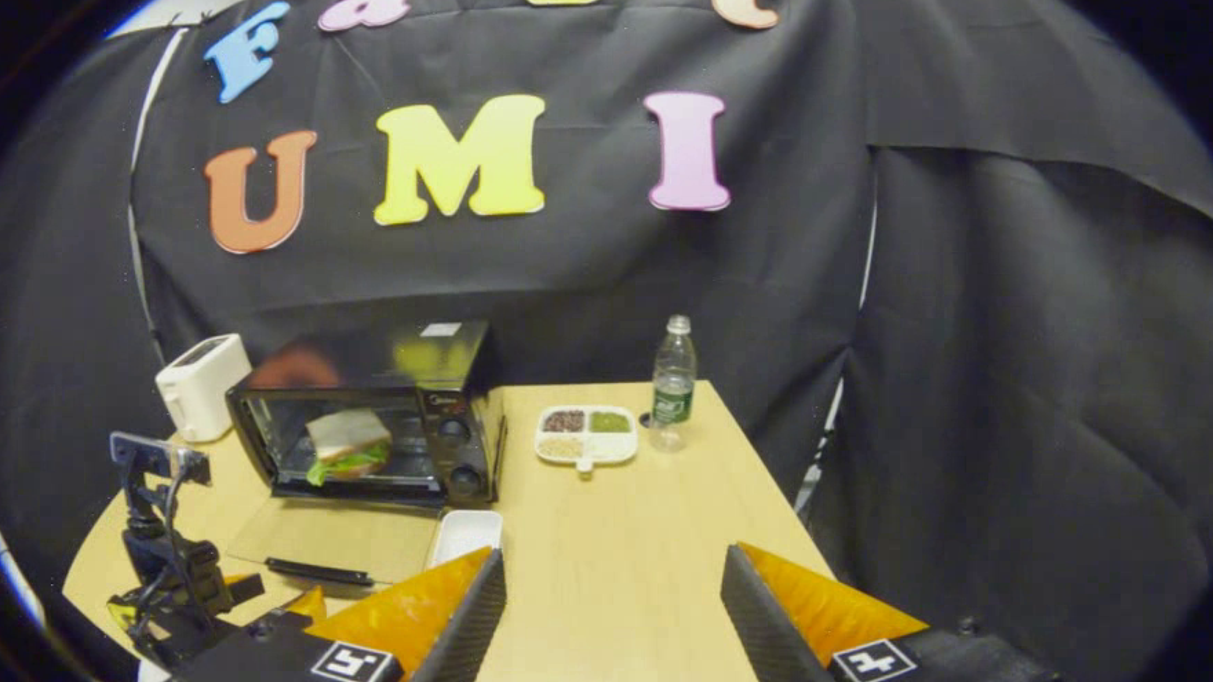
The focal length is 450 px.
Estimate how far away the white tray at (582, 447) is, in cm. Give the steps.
True span ≈ 15.7 cm
Edges: (535, 439), (637, 439)
Apparent span = 637 - 535 = 102 px
Depth = focal length · true span / apparent span = 450 · 15.7 / 102 = 69.3 cm
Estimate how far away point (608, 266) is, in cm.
84.8
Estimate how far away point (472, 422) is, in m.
0.48
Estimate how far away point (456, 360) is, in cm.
52.7
